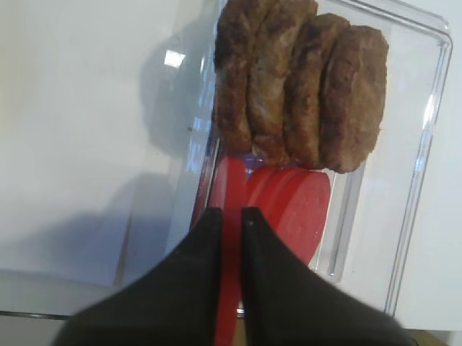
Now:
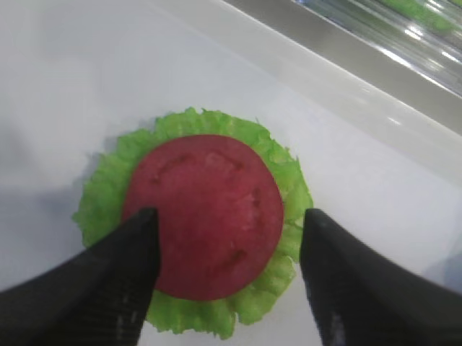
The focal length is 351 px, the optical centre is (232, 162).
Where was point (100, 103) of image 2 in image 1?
out of view
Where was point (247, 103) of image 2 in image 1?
out of view
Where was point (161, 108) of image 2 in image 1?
out of view
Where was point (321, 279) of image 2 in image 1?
on the gripper
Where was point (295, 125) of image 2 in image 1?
out of view
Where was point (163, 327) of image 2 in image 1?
out of view
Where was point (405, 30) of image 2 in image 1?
out of view
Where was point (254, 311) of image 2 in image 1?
out of view
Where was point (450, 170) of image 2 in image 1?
out of view
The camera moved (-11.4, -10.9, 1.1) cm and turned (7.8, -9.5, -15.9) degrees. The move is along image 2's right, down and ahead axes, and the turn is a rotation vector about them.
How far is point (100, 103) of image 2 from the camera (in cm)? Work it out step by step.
Same point in image 1: out of view, so can't triangulate
Estimated depth ~ 20.0 cm
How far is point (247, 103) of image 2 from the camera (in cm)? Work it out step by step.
Same point in image 1: out of view, so can't triangulate
Estimated depth ~ 20.9 cm
